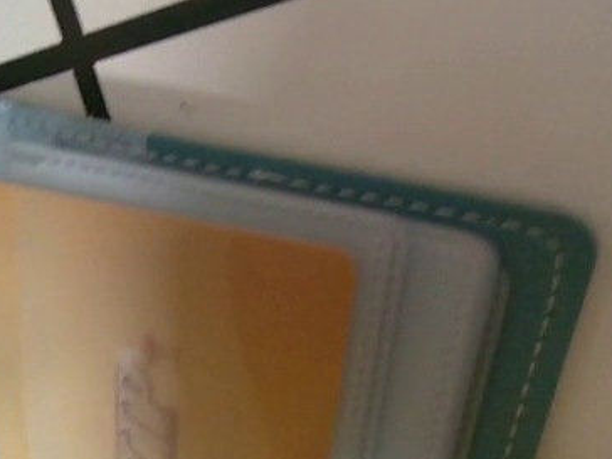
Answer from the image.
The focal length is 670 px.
Q: From the camera, how far is point (569, 448) (cm)? Roughly is fine. Don't use digits.
A: Nine centimetres
Q: From the camera, how far is point (22, 251) (cm)? Roughly is fine. Don't use digits.
A: Ten centimetres
Q: From the camera, how far is point (486, 350) (cm)? Roughly is fine. Don't use digits.
A: Eight centimetres
Q: From the camera, how far is point (130, 404) (cm)? Roughly is fine. Don't use digits.
A: Ten centimetres
Q: From the camera, how far is point (474, 36) (cm)? Roughly is fine. Don't use digits.
A: Eight centimetres
Q: From the camera, how far is point (184, 56) (cm)? Roughly is fine. Don't use digits.
A: Nine centimetres
Q: Estimate the true distance between point (569, 448) and point (22, 251). Report lengths in cm. Roughly is fine. Don't use digits.
A: Eight centimetres
Q: I want to know how far point (493, 54) is from point (184, 56). Report lengths in cm. Roughly is fine. Don't use digits.
A: Four centimetres
